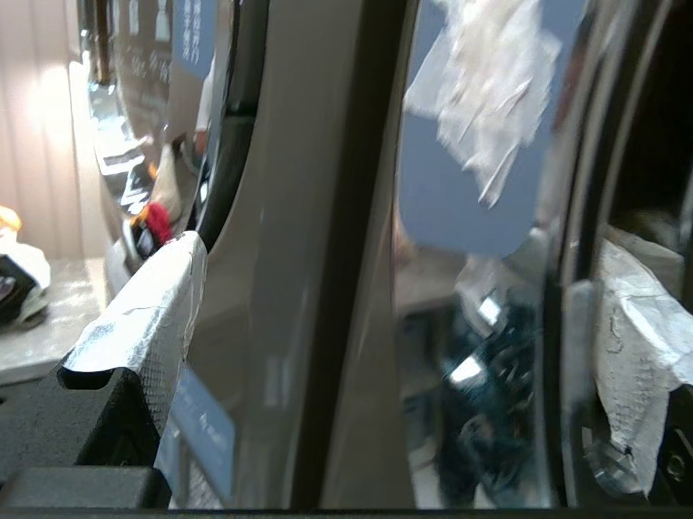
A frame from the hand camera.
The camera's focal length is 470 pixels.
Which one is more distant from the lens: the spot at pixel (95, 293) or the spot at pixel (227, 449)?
the spot at pixel (95, 293)
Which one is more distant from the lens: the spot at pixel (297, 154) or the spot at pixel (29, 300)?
the spot at pixel (29, 300)
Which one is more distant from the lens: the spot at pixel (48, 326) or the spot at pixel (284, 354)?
the spot at pixel (48, 326)
